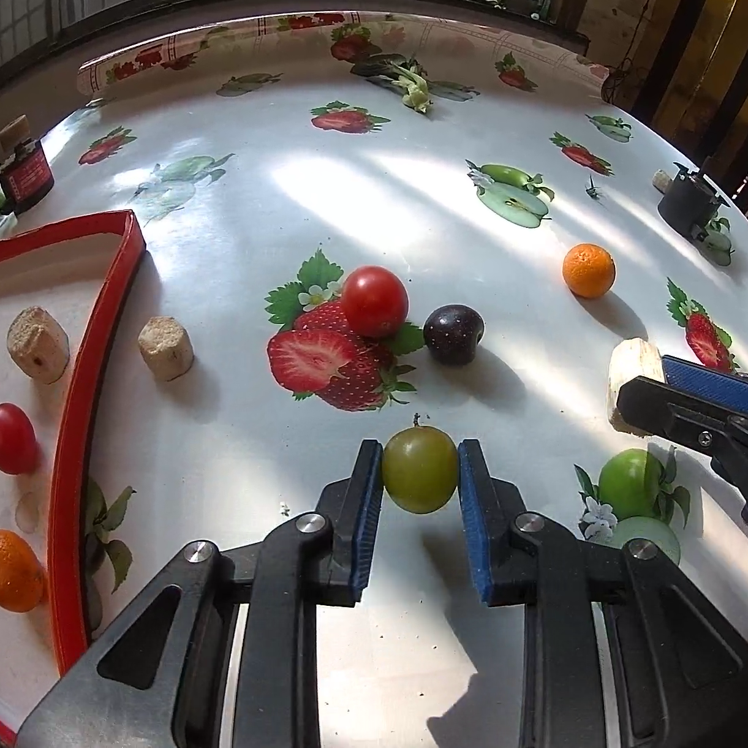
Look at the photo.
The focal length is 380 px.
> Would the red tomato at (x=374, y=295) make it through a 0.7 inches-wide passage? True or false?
false
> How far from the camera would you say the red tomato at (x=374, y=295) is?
about 15.9 centimeters
